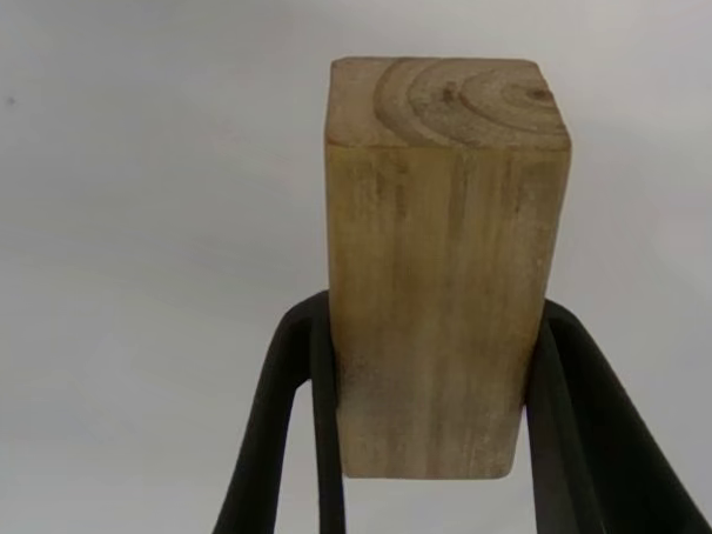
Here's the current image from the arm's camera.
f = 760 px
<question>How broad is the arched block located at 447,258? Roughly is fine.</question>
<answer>3cm</answer>
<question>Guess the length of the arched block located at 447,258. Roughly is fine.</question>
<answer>6cm</answer>
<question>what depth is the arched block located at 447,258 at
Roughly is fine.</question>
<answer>10cm</answer>
